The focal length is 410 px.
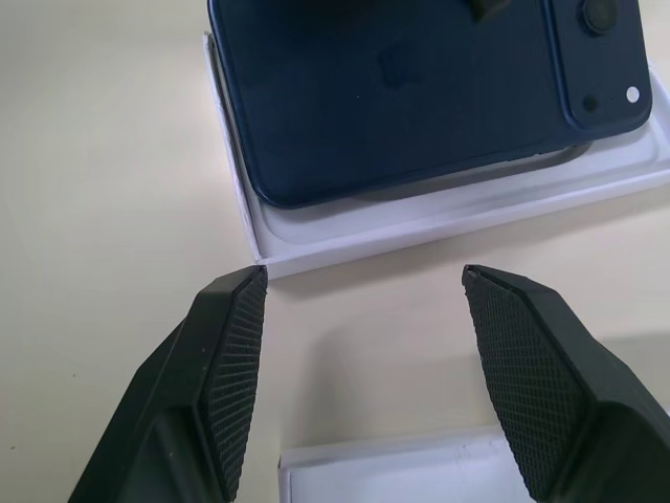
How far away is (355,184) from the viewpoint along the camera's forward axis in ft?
0.424

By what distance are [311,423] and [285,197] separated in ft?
0.229

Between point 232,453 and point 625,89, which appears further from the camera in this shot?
point 625,89

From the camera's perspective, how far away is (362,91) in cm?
12.5

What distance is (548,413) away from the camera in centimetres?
6.6

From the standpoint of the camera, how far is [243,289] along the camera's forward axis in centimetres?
8.1

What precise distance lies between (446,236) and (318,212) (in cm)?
4.6

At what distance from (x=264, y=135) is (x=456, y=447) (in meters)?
0.111

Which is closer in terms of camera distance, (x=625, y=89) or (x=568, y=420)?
(x=568, y=420)

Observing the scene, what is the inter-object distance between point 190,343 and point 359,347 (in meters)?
0.075

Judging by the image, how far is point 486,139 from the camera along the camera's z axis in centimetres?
13.3

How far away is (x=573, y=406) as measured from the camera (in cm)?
6.0

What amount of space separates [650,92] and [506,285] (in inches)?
4.55

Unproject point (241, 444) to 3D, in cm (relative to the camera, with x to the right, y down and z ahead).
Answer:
(-1.6, 3.4, 7.3)

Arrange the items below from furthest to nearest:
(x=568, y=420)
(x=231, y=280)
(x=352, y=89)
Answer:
1. (x=352, y=89)
2. (x=231, y=280)
3. (x=568, y=420)

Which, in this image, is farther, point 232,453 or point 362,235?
point 362,235

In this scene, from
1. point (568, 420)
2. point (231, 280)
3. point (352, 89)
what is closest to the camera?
point (568, 420)

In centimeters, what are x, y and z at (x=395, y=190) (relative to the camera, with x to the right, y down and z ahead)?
(2.2, -2.1, 14.0)

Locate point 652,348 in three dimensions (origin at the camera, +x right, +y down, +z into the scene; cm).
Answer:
(11.2, 3.4, 14.2)

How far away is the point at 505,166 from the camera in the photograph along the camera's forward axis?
148 mm

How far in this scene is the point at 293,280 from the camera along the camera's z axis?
138 mm

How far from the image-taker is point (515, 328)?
7.7 cm

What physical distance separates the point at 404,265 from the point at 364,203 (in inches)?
0.99
